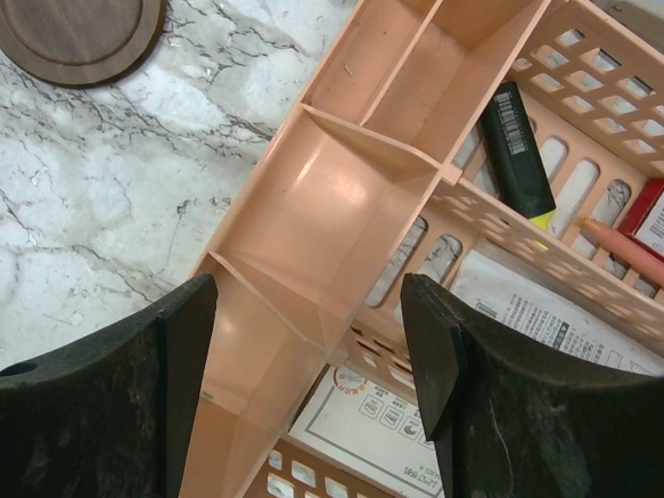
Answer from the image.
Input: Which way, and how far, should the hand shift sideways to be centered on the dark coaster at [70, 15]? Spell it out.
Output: left by twelve centimetres
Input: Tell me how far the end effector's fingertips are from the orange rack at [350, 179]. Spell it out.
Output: nine centimetres
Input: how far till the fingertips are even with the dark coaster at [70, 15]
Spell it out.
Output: fifteen centimetres
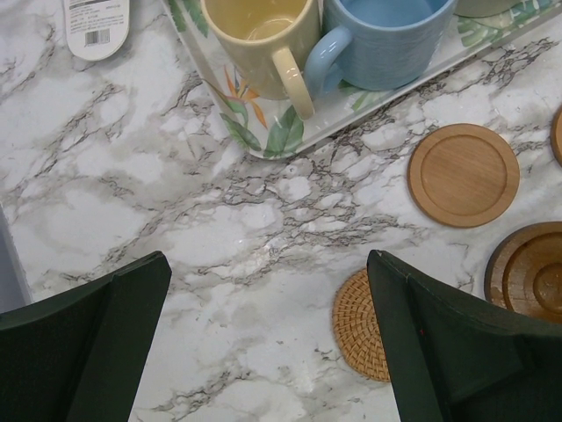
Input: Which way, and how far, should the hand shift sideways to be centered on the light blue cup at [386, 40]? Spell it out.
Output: right by eight centimetres
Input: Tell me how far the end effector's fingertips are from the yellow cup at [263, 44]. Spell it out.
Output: sixteen centimetres
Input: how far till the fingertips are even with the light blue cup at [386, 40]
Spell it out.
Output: sixteen centimetres
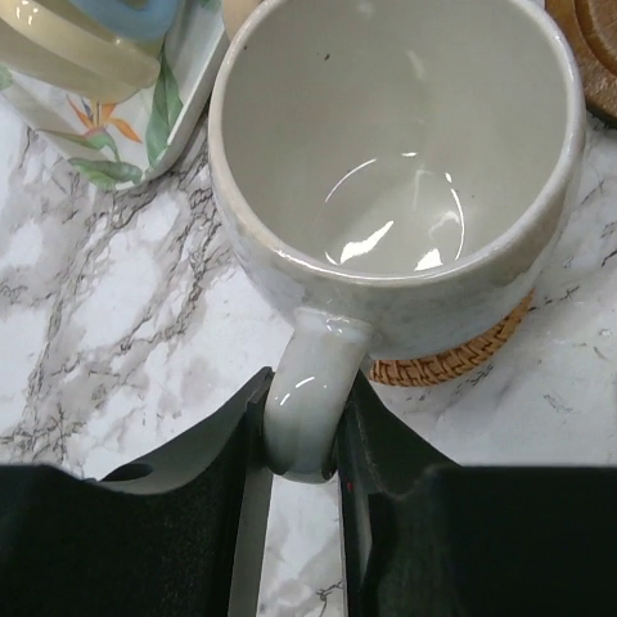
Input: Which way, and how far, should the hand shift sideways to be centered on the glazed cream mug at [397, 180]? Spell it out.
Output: right by three centimetres
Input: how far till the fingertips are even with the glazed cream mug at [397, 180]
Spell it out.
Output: six centimetres
